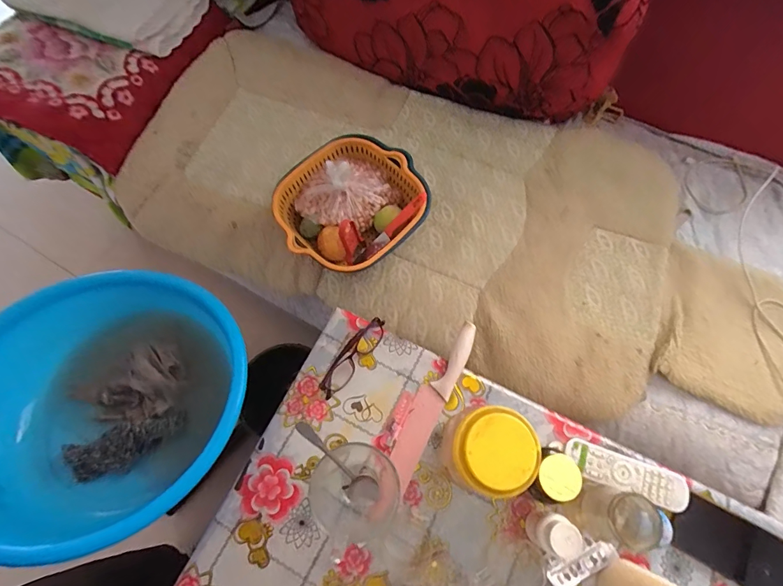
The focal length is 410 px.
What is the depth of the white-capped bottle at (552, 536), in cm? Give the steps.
Edges: (530, 513), (577, 556)
Real size across the line of sight ≈ 7.9 cm
Size in pixels = √((577 - 530)² + (556 - 513)²) = 64 px
Depth = focal length × real size / size in pixels = 410 × 7.9 / 64 = 50.6 cm
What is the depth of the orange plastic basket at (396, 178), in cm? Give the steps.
Edges: (287, 248), (412, 158)
Real size across the line of sight ≈ 27.7 cm
Size in pixels = √((412 - 287)² + (248 - 158)²) = 154 px
Depth = focal length × real size / size in pixels = 410 × 27.7 / 154 = 73.7 cm
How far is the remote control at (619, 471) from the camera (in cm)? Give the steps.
Edges: (564, 449), (689, 498)
Real size across the line of sight ≈ 18.0 cm
Size in pixels = √((689 - 564)² + (498 - 449)²) = 134 px
Depth = focal length × real size / size in pixels = 410 × 18.0 / 134 = 55.1 cm
